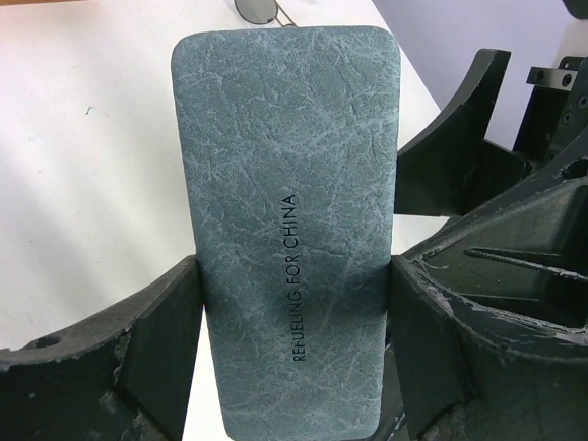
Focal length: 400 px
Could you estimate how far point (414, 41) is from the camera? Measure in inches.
26.6 in
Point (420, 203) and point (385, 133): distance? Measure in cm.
13.4 cm
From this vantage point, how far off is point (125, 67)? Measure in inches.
14.3 in
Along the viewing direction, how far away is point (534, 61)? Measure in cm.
58.0 cm
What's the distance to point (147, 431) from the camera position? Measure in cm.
8.7 cm
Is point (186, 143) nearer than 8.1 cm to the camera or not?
no
